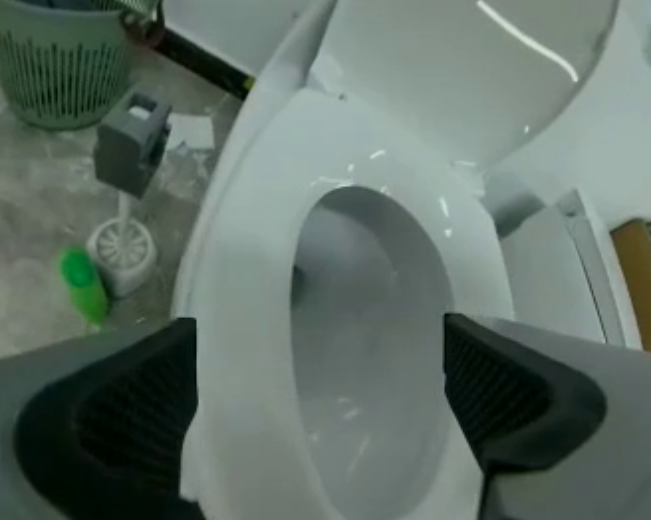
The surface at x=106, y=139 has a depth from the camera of 19.3cm.
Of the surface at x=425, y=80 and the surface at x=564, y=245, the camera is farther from the surface at x=564, y=245.
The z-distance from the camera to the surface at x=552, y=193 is 95.5cm.
